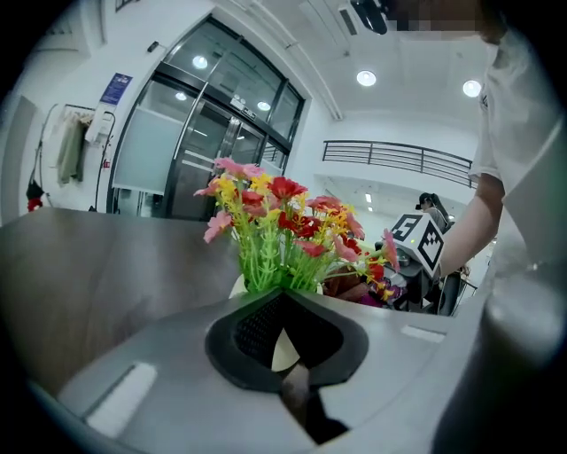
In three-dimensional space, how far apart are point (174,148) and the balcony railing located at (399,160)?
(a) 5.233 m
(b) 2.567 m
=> (a) 5.233 m
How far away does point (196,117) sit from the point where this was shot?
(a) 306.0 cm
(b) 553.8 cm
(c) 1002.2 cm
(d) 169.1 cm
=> (d) 169.1 cm
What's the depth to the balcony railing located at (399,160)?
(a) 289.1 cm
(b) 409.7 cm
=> (a) 289.1 cm
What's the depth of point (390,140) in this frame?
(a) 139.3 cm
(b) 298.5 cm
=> (b) 298.5 cm
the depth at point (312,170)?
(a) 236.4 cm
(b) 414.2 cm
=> (b) 414.2 cm
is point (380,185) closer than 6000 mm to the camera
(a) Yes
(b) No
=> (a) Yes
